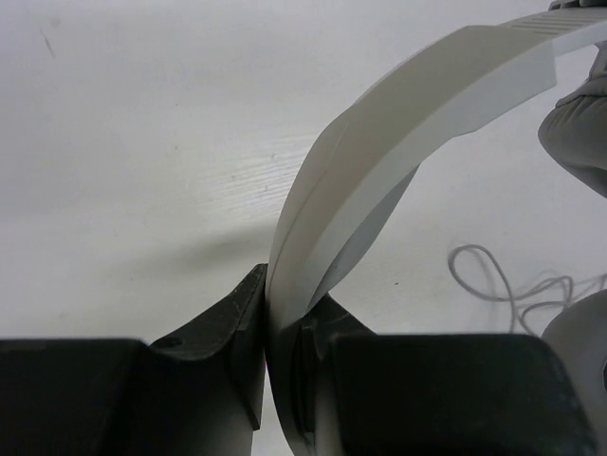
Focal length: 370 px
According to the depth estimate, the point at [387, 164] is 83 mm from the camera.
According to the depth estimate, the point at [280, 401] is 108 mm from the camera.
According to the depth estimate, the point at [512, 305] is 453 mm from the camera.
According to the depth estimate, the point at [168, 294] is 340 mm from the camera.
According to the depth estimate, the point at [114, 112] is 332 mm from the camera.
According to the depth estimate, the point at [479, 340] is 35 mm from the camera.
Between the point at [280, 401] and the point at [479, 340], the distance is 87 mm.
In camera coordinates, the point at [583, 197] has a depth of 493 mm.
